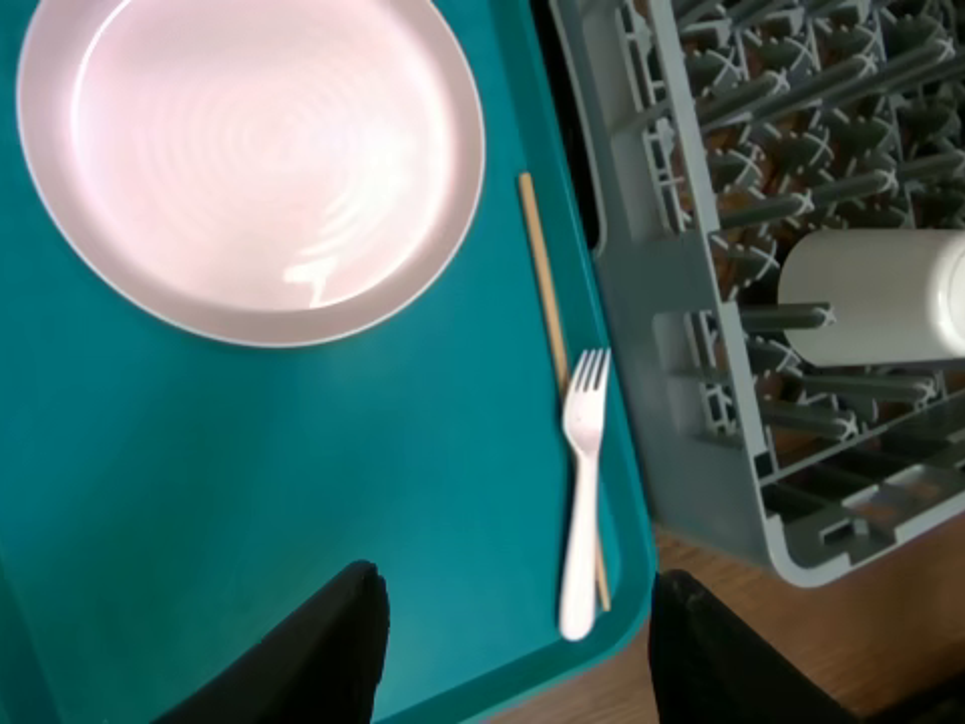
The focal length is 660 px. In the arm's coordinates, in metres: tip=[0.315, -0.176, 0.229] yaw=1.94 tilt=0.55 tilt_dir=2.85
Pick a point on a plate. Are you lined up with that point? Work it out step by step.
Plate: pixel (252, 163)
Where the gripper would land: (347, 417)
Gap right in the image ≈ -0.042 m
Gap up in the image ≈ 0.115 m
Image right, in the arm's axes = (cos(yaw), sin(yaw)) = (cos(1.94), sin(1.94)) = (-0.361, 0.933)
Image up, in the arm's axes = (-sin(yaw), cos(yaw)) = (-0.933, -0.361)
Move = gap right × image right + gap up × image up = -0.042 × (-0.361, 0.933) + 0.115 × (-0.933, -0.361) = (-0.092, -0.081) m
Goal = tip + move = (0.315, -0.176) + (-0.092, -0.081) = (0.223, -0.257) m
Length of the move = √((-0.092)² + (-0.081)²) = 0.123 m
Lined up (within 0.02 m)? 0.123 ≥ 0.02, so no
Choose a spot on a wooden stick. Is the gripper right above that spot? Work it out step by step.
Wooden stick: pixel (545, 302)
Where the gripper would land: (347, 417)
Gap right in the image ≈ 0.101 m
Gap up in the image ≈ 0.058 m
Image right, in the arm's axes = (cos(yaw), sin(yaw)) = (cos(1.94), sin(1.94)) = (-0.361, 0.933)
Image up, in the arm's axes = (-sin(yaw), cos(yaw)) = (-0.933, -0.361)
Move = gap right × image right + gap up × image up = 0.101 × (-0.361, 0.933) + 0.058 × (-0.933, -0.361) = (-0.091, 0.073) m
Goal = tip + move = (0.315, -0.176) + (-0.091, 0.073) = (0.224, -0.103) m
Length of the move = √((-0.091)² + 0.073²) = 0.117 m
Lined up (within 0.02 m)? 0.117 ≥ 0.02, so no
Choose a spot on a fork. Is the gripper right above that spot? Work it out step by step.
Fork: pixel (584, 463)
Where the gripper would land: (347, 417)
Gap right in the image ≈ 0.118 m
Gap up in the image ≈ -0.027 m
Image right, in the arm's axes = (cos(yaw), sin(yaw)) = (cos(1.94), sin(1.94)) = (-0.361, 0.933)
Image up, in the arm's axes = (-sin(yaw), cos(yaw)) = (-0.933, -0.361)
Move = gap right × image right + gap up × image up = 0.118 × (-0.361, 0.933) + (-0.027) × (-0.933, -0.361) = (-0.017, 0.120) m
Goal = tip + move = (0.315, -0.176) + (-0.017, 0.120) = (0.298, -0.056) m
Length of the move = √((-0.017)² + 0.120²) = 0.121 m
Lined up (within 0.02 m)? 0.121 ≥ 0.02, so no
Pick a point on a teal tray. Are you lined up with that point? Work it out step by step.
Teal tray: pixel (177, 501)
Where the gripper would land: (347, 417)
Gap right in the image ≈ -0.074 m
Gap up in the image ≈ -0.036 m
Image right, in the arm's axes = (cos(yaw), sin(yaw)) = (cos(1.94), sin(1.94)) = (-0.361, 0.933)
Image up, in the arm's axes = (-sin(yaw), cos(yaw)) = (-0.933, -0.361)
Move = gap right × image right + gap up × image up = -0.074 × (-0.361, 0.933) + (-0.036) × (-0.933, -0.361) = (0.060, -0.056) m
Goal = tip + move = (0.315, -0.176) + (0.060, -0.056) = (0.375, -0.232) m
Length of the move = √(0.060² + (-0.056)²) = 0.082 m
Lined up (within 0.02 m)? 0.082 ≥ 0.02, so no
